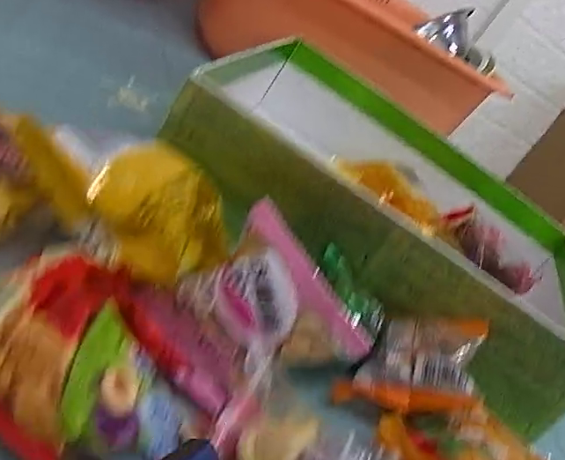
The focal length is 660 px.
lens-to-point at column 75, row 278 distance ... 0.205 metres
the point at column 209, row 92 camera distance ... 0.322 metres
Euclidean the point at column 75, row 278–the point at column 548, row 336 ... 0.235 metres
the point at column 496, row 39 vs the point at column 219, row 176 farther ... The point at column 496, row 39
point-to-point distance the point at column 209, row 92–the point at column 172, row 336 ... 0.134 metres
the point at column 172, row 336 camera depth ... 0.240 metres
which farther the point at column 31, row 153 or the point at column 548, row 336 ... The point at column 548, row 336
